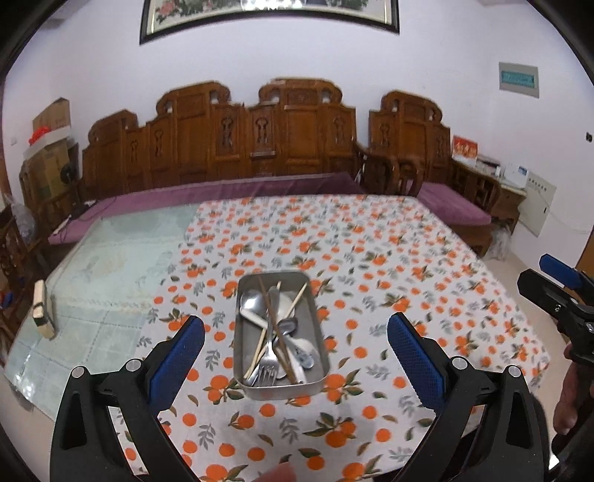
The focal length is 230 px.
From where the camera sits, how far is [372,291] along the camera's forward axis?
43.2cm

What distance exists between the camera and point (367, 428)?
22.2 centimetres

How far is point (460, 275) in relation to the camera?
18.12 inches

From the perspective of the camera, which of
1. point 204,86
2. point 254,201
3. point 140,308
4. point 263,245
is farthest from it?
point 204,86

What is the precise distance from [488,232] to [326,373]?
1.365 m

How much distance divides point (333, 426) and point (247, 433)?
0.111m

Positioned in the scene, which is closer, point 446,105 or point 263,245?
point 263,245

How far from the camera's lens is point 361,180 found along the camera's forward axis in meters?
1.233

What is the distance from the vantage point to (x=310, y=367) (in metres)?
0.301

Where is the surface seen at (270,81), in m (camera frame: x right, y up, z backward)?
(-0.159, 1.057, -1.114)

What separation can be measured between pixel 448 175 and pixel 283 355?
1756 millimetres

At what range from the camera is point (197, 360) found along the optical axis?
30.3 centimetres

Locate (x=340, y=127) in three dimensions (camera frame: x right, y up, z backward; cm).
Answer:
(27.5, 79.0, -126.9)

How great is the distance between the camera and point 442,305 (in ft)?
1.279

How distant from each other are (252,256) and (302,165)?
0.993 m

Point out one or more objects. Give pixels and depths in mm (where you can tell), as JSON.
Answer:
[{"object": "fork", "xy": [268, 365], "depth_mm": 285}, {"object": "table", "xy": [111, 267], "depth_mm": 477}, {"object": "orange-print tablecloth", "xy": [371, 260], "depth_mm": 511}, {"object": "metal tray", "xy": [242, 334]}, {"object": "pale wooden block", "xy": [42, 310]}]

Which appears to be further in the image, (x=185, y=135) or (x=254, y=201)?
(x=185, y=135)

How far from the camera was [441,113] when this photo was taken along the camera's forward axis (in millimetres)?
1211
